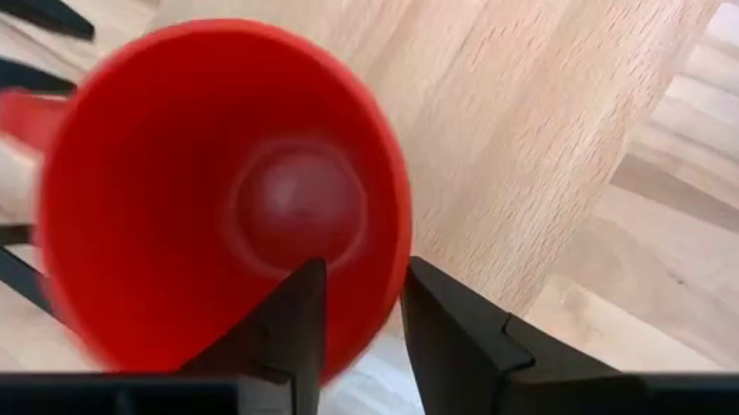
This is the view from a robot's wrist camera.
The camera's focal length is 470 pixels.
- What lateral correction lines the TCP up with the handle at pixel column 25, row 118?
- It comes to 90 millimetres left.
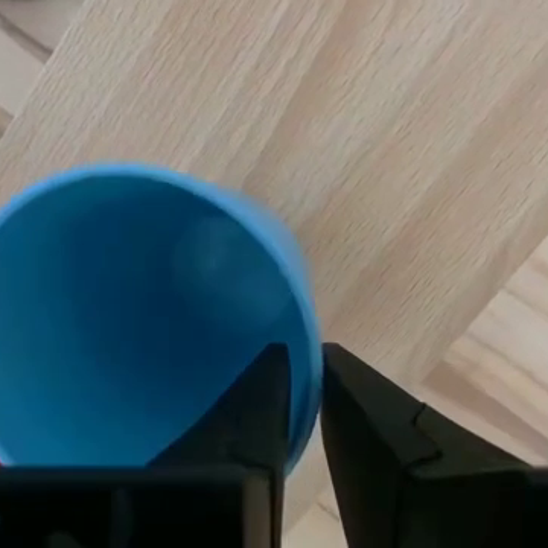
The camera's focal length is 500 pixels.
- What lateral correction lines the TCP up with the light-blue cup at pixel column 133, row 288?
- It comes to 52 millimetres left.
